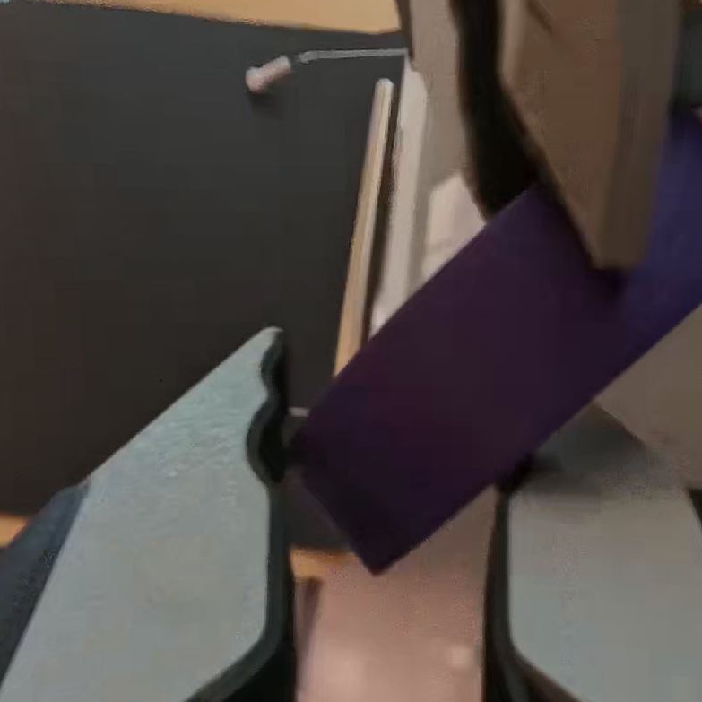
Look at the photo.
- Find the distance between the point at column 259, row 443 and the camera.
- 0.103 meters
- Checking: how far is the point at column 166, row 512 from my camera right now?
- 0.089 meters
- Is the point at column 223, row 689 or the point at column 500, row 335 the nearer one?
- The point at column 223, row 689
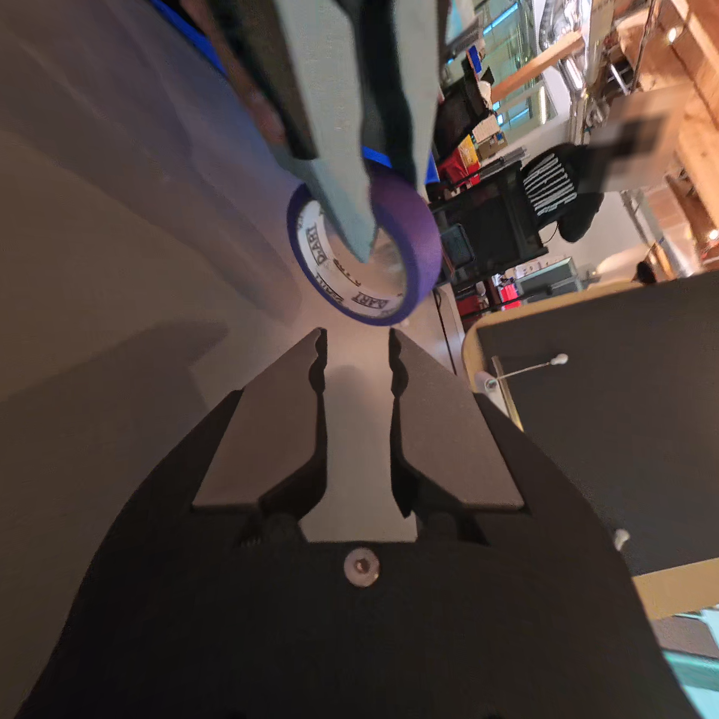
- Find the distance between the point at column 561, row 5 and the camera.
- 4.713 meters
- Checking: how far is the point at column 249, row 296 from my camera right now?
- 0.198 meters
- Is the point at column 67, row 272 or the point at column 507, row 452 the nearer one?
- The point at column 507, row 452
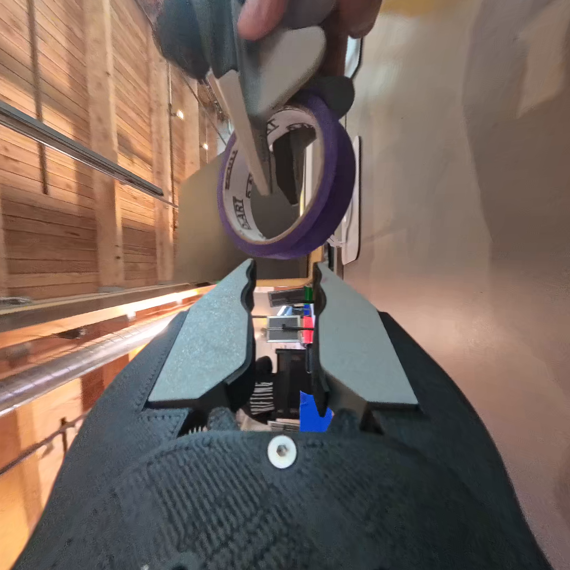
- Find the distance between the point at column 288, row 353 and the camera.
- 1.669 meters
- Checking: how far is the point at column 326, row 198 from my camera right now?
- 0.125 meters
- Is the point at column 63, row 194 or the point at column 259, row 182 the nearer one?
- The point at column 259, row 182
